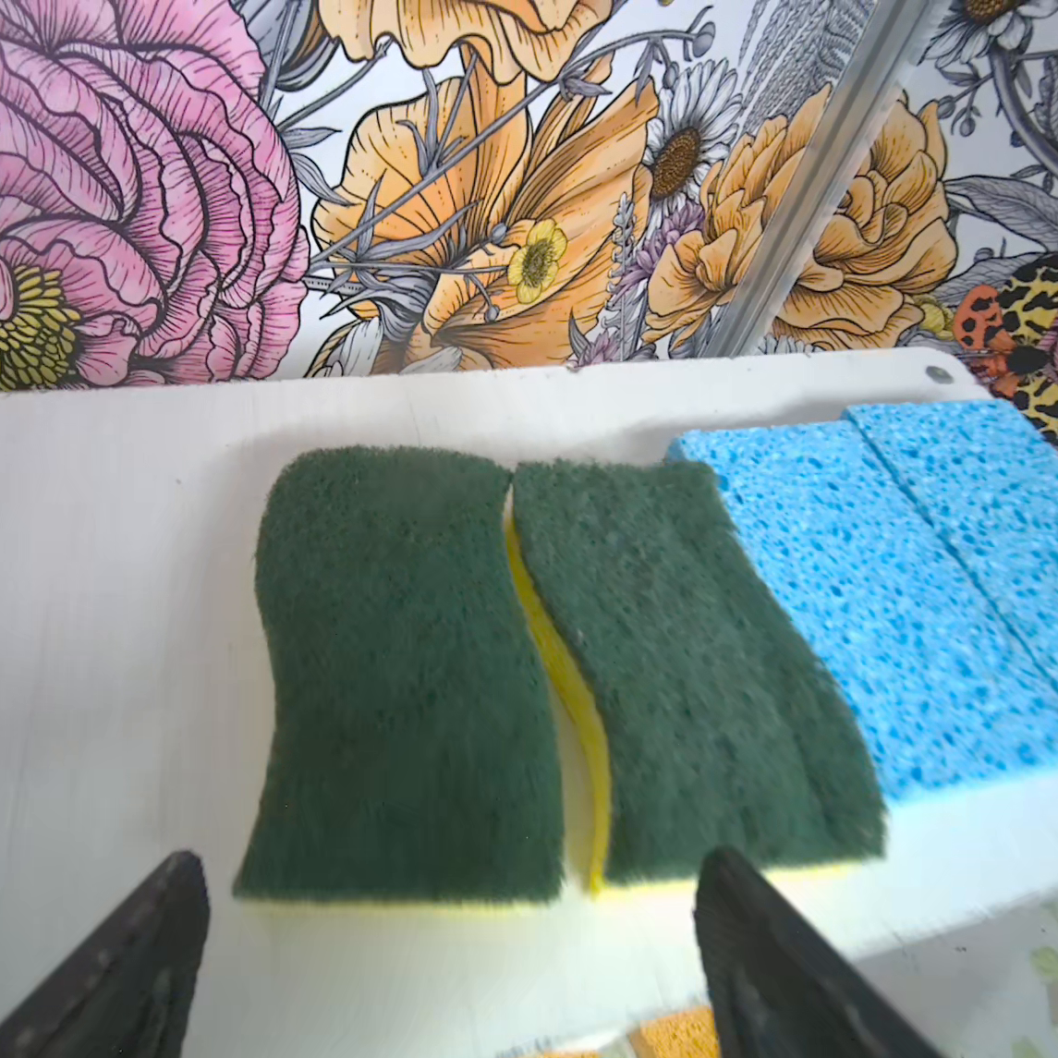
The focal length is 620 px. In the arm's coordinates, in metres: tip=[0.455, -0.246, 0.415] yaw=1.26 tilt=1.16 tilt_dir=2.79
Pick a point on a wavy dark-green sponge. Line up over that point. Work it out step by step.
Wavy dark-green sponge: pixel (407, 673)
Where the gripper would land: (426, 955)
Offset right in the picture ≈ -0.007 m
Offset up in the picture ≈ 0.048 m
Picture right, in the arm's axes = (cos(yaw), sin(yaw)) = (cos(1.26), sin(1.26)) = (0.306, 0.952)
Picture up, in the arm's axes = (-sin(yaw), cos(yaw)) = (-0.952, 0.306)
Move = offset right · picture right + offset up · picture up = -0.007 · (0.306, 0.952) + 0.048 · (-0.952, 0.306) = (-0.048, 0.008) m
Target = tip + move = (0.455, -0.246) + (-0.048, 0.008) = (0.407, -0.238) m
Distance to move = √((-0.048)² + 0.008²) = 0.049 m
Already lined up (within 0.02 m)? 0.049 ≥ 0.02, so no
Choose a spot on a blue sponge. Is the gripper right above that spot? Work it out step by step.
Blue sponge: pixel (878, 594)
Where the gripper would land: (426, 955)
Offset right in the picture ≈ 0.135 m
Offset up in the picture ≈ 0.085 m
Picture right, in the arm's axes = (cos(yaw), sin(yaw)) = (cos(1.26), sin(1.26)) = (0.306, 0.952)
Picture up, in the arm's axes = (-sin(yaw), cos(yaw)) = (-0.952, 0.306)
Move = offset right · picture right + offset up · picture up = 0.135 · (0.306, 0.952) + 0.085 · (-0.952, 0.306) = (-0.040, 0.155) m
Target = tip + move = (0.455, -0.246) + (-0.040, 0.155) = (0.415, -0.091) m
Distance to move = √((-0.040)² + 0.155²) = 0.160 m
Lined up (within 0.02 m)? 0.160 ≥ 0.02, so no
